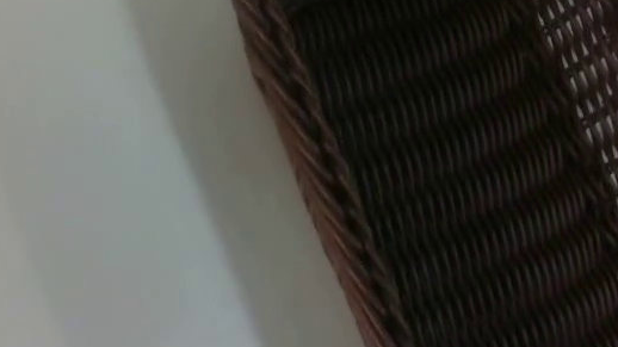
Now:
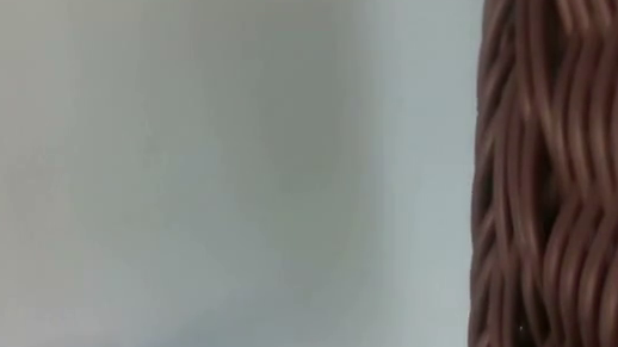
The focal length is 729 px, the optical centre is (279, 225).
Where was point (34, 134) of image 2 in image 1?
[212, 304]
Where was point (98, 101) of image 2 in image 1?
[259, 269]
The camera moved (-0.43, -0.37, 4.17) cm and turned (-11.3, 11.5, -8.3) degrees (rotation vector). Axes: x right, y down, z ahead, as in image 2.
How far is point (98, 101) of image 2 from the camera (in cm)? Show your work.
In image 1: (259, 269)
Lens distortion: small
With the camera's turn undone = (259, 269) rotated by (11.3, -11.5, 8.3) degrees = (113, 109)
Parallax in x = 113 − 98 = 15 px
Pixels from centre = 113 − 279 = -166 px
Depth = (focal length × move right − pixels from centre × move ahead) / parallax = (729 × (-0.43) − (-166) × 4.17) / 15 = (-313.47 − (-692.22)) / 15 = 378.75 / 15 = 25.2 cm
